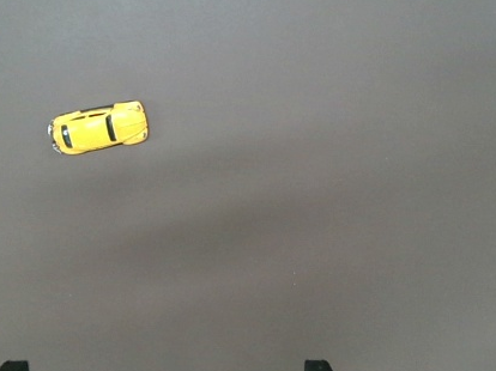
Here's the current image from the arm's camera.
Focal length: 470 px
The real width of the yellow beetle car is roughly 4 centimetres.
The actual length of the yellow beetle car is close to 11 centimetres.
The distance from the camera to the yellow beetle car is 51 centimetres.
